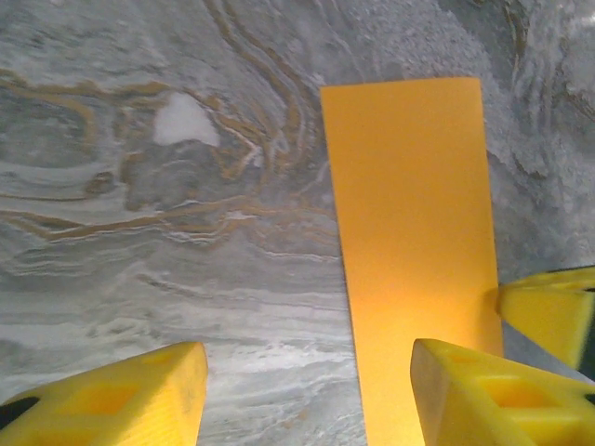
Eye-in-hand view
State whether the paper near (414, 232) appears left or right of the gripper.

right

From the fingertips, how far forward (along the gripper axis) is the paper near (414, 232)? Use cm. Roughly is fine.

9 cm

